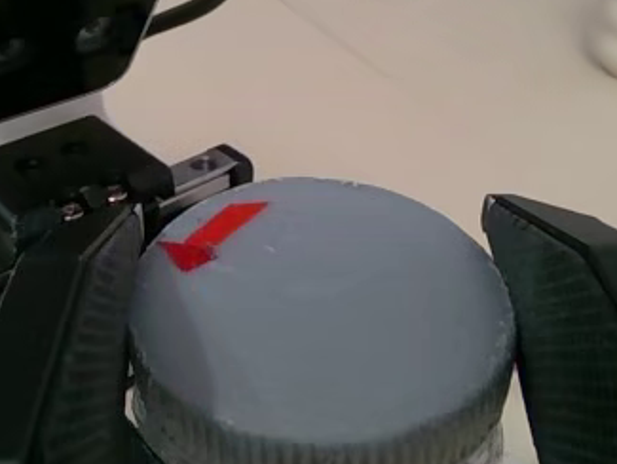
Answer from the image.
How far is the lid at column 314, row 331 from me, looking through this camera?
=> The lid at column 314, row 331 sits about 8.9 centimeters away.
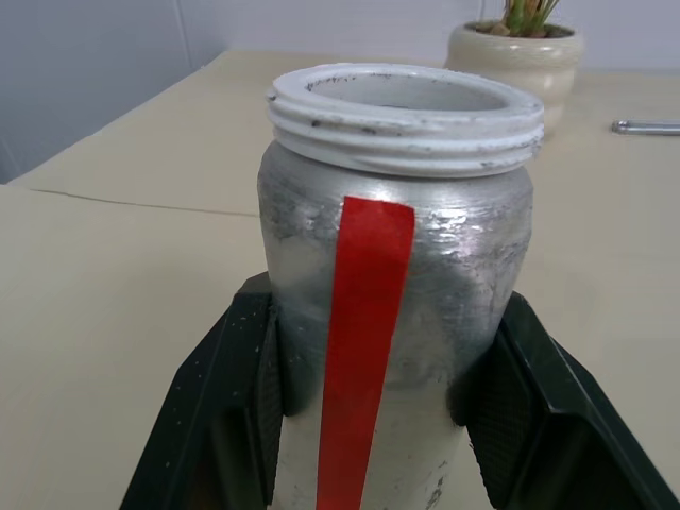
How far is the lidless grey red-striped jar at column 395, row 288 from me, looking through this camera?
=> The lidless grey red-striped jar at column 395, row 288 sits about 5.9 centimeters away.
